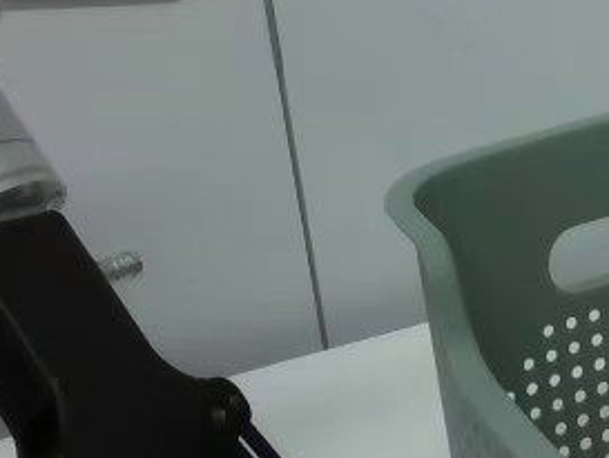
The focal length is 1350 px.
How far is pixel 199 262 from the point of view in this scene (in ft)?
2.56

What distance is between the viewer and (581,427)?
51.4 centimetres

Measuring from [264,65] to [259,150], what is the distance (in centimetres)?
4.9

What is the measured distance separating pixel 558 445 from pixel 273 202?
30.6 centimetres

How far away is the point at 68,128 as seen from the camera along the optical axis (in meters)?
0.74

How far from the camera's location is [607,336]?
508 mm

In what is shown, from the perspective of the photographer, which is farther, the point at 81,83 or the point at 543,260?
the point at 81,83

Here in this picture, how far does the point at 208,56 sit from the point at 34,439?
378 millimetres

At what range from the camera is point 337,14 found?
2.461 feet

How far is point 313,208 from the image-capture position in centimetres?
78.6

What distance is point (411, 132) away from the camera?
0.79 m

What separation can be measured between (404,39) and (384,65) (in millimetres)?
19

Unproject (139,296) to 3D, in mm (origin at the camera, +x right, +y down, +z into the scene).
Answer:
(-93, 38, 777)

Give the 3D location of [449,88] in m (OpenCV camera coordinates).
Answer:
(0.084, -0.082, 0.781)

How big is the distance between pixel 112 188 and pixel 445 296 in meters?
0.39

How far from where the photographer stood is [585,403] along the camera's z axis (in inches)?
20.14

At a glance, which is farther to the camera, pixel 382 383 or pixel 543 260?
pixel 382 383

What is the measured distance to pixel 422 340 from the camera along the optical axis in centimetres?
77.7

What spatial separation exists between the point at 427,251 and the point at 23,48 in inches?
14.95

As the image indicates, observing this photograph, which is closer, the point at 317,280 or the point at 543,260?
the point at 543,260

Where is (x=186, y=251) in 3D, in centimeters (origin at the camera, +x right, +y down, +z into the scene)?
(-6.7, 1.3, 77.5)
